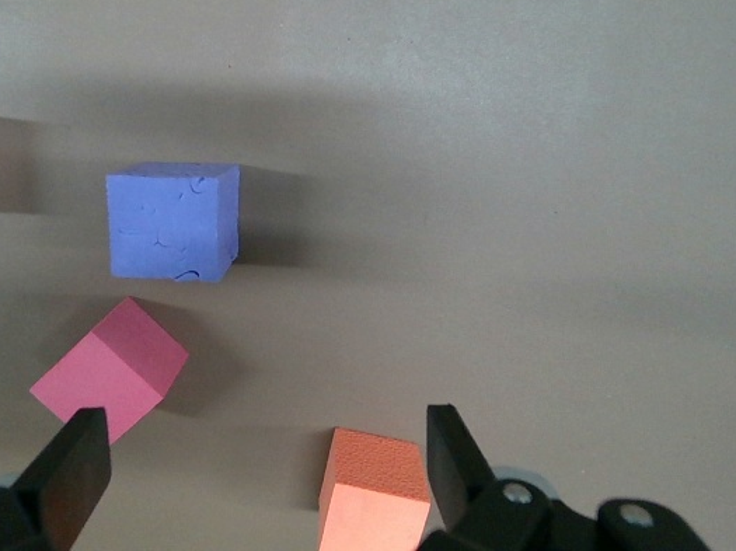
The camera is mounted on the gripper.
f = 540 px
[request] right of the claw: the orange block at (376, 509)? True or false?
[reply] true
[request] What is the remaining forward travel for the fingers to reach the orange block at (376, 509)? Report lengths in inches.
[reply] 5.9 inches
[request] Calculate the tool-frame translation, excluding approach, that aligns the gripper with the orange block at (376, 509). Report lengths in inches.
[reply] 2.2 inches to the right, 5.4 inches down
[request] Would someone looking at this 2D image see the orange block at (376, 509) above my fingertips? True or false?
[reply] false
